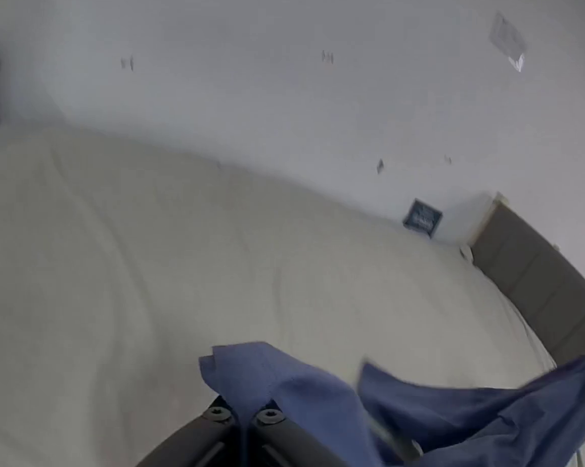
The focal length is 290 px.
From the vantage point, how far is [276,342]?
1.248 feet

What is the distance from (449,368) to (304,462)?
566 millimetres

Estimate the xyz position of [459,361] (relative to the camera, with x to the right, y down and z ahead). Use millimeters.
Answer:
(366, 256, 511)

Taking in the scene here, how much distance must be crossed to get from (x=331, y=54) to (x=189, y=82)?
1.569 feet

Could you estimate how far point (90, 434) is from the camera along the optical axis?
0.585 feet

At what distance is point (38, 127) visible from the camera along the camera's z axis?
2.294ft

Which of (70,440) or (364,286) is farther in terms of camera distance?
(364,286)

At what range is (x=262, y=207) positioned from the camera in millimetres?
728

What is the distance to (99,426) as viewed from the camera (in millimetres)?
190

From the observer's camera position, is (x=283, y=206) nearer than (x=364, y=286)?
No

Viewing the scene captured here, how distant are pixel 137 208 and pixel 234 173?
0.402m

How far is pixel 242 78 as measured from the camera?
0.867m

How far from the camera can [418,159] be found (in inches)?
42.40

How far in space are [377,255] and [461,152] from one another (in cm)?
70.5

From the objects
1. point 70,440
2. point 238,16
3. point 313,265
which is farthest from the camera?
point 238,16

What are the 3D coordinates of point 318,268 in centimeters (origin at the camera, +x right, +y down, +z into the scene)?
(5.3, 7.1, 58.5)

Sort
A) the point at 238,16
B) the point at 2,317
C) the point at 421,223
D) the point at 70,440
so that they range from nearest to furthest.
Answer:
1. the point at 70,440
2. the point at 2,317
3. the point at 238,16
4. the point at 421,223

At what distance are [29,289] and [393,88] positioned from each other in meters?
1.142

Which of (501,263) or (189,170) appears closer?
(189,170)

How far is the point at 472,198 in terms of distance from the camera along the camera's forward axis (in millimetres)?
1186

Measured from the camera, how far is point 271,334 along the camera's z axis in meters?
0.390

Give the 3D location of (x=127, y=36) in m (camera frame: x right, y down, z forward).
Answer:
(-0.515, -0.694, 0.722)

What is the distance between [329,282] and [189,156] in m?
0.604
